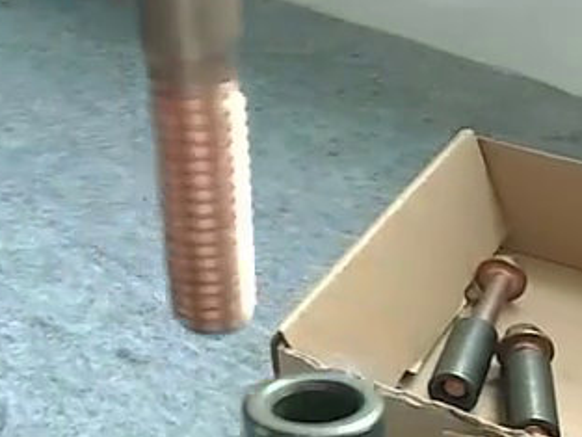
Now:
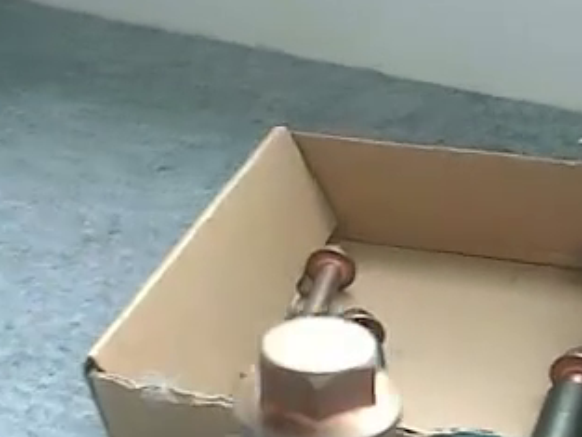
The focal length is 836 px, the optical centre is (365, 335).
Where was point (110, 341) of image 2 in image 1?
[298, 319]
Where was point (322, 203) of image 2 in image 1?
[497, 212]
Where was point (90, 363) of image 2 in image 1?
[278, 337]
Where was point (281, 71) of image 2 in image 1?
[456, 73]
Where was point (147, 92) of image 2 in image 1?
[324, 77]
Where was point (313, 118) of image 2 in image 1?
[485, 124]
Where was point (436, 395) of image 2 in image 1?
out of view
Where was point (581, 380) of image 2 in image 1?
out of view
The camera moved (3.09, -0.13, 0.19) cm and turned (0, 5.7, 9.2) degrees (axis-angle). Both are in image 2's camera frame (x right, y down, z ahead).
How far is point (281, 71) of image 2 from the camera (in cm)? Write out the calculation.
Same point in image 1: (456, 73)
Lens distortion: small
Without the rotation = (456, 73) rotated by (0, -5.7, -9.2) degrees = (330, 69)
Shift in x = 330 - 281 = 49 px
Pixels from centre = 330 - 365 = -35 px
Depth = (focal length * move right - pixels from centre * move ahead) / shift = (836 * 3.09 - (-35) * 0.19) / 49 = (2583.24 - (-6.65)) / 49 = 2589.89 / 49 = 52.9 cm
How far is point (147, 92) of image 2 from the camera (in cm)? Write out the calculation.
Same point in image 1: (324, 77)
Lens distortion: small
Without the rotation = (324, 77) rotated by (0, -5.7, -9.2) degrees = (199, 91)
Shift in x = 199 - 147 = 52 px
Pixels from centre = 199 - 365 = -166 px
Depth = (focal length * move right - pixels from centre * move ahead) / shift = (836 * 3.09 - (-166) * 0.19) / 52 = (2583.24 - (-31.54)) / 52 = 2614.78 / 52 = 50.3 cm
